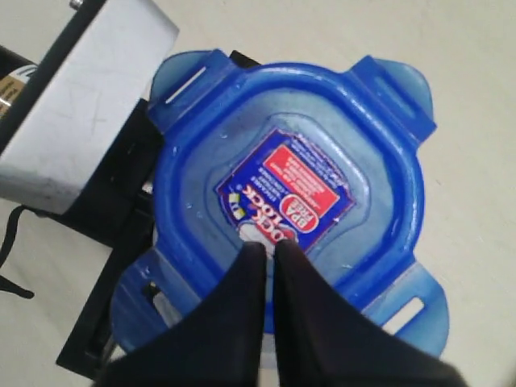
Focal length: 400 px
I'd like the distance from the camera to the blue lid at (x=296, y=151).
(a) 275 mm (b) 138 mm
b
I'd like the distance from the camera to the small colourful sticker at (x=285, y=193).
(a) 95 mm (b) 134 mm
b
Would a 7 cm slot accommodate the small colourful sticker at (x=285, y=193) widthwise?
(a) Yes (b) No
a
